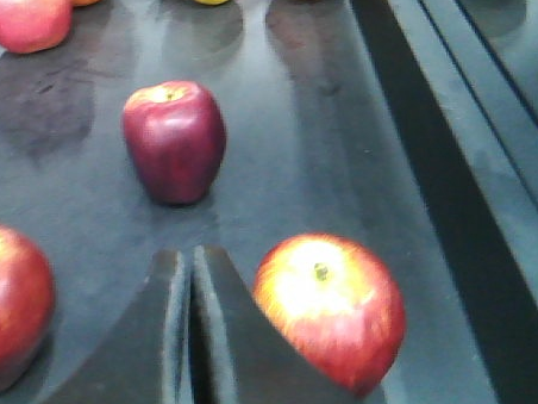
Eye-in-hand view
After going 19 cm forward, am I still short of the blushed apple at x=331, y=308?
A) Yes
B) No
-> B
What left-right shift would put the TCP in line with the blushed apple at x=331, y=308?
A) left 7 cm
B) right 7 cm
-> B
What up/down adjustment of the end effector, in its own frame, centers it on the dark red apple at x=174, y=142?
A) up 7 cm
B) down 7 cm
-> B
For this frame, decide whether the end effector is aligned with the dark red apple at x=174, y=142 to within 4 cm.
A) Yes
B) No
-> B
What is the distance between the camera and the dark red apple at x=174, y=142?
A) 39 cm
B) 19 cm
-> A
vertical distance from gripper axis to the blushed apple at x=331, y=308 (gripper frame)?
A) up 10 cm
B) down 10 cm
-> B
